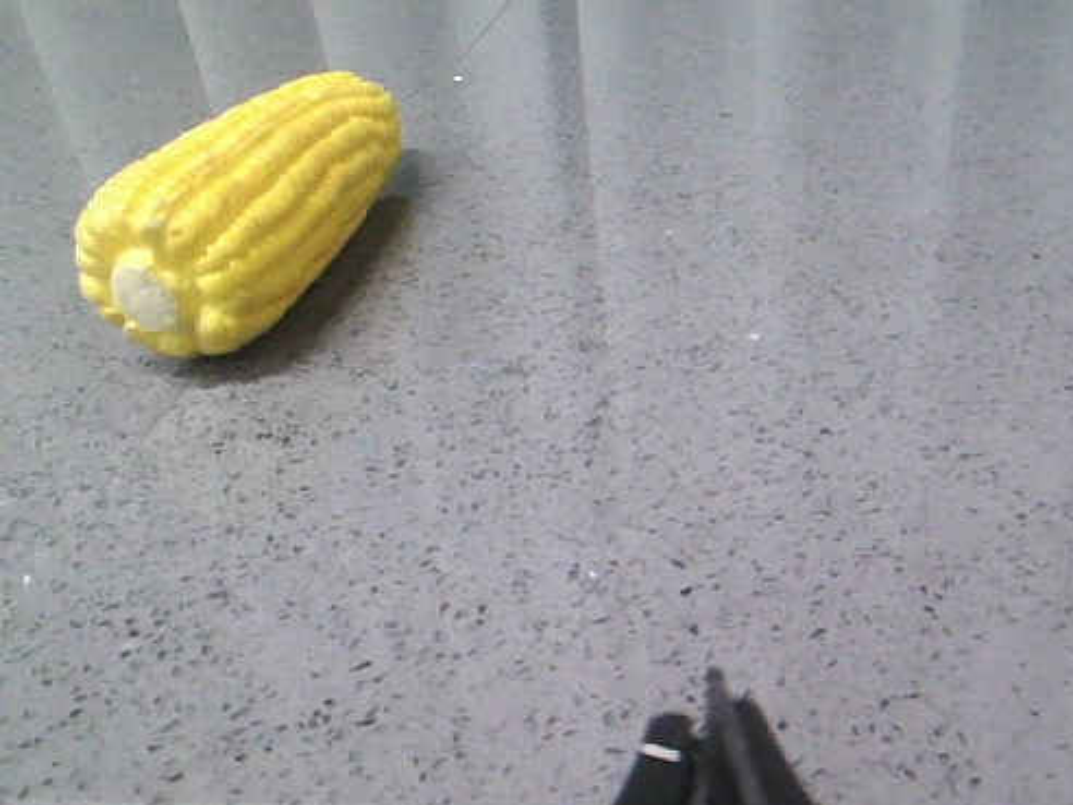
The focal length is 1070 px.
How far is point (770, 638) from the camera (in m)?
0.201
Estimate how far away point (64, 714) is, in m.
0.191
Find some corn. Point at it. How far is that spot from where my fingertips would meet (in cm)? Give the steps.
Where the fingertips would meet: at (718, 793), depth ≈ 11.7 cm
Corn: at (201, 241), depth ≈ 26.6 cm
Ahead = object depth - fingertip depth = 26.6 - 11.7 = 14.9 cm
Right of the fingertips ≈ -12.3 cm
Down from the fingertips ≈ -9.5 cm
Straight-line distance = √(ahead² + right² + down²) = √(14.9² + (-12.3)² + (-9.5)²) = 21.5 cm
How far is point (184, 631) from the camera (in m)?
0.206
